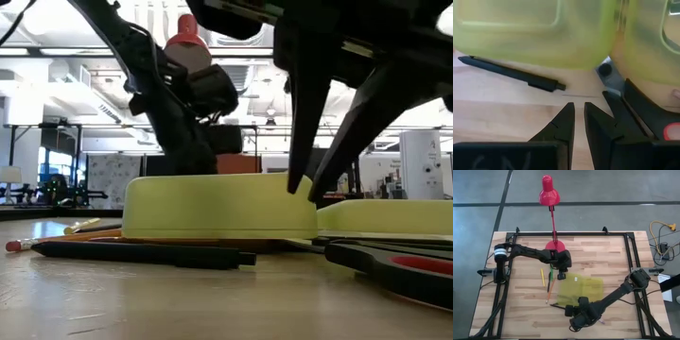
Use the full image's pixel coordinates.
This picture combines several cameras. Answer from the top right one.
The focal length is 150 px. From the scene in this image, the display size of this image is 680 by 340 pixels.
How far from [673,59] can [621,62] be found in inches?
1.51

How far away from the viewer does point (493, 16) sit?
0.167 metres

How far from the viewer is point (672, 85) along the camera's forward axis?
4.66 inches

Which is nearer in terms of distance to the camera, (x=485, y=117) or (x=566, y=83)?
(x=566, y=83)

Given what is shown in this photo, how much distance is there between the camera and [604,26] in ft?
0.411

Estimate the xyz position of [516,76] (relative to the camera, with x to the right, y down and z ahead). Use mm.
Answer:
(-54, -9, 166)

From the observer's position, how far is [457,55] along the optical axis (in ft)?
0.659

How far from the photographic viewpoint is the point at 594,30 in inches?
5.07

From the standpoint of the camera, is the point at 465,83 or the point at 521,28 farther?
the point at 465,83

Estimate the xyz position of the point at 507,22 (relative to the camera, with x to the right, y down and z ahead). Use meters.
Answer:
(-0.063, -0.067, 0.162)

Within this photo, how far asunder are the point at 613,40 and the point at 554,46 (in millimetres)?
54

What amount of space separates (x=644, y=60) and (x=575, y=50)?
5.9 centimetres

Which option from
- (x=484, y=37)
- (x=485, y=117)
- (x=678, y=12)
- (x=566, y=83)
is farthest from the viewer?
(x=485, y=117)

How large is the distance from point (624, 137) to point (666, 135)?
82 millimetres

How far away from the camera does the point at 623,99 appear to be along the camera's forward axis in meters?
0.132

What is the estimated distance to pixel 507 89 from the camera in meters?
0.182

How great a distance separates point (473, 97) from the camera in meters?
0.206
